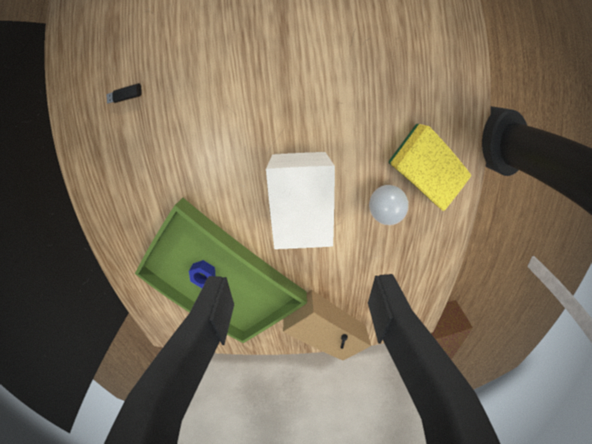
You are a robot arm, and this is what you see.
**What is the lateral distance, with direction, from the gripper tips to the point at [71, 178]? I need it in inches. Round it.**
13 inches left

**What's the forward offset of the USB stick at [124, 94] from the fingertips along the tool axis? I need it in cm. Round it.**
15 centimetres

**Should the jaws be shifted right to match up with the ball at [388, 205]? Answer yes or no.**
Yes

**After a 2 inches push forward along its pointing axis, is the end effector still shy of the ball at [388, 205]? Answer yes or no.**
Yes

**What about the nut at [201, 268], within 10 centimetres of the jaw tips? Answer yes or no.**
No

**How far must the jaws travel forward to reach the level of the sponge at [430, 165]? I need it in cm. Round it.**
14 centimetres

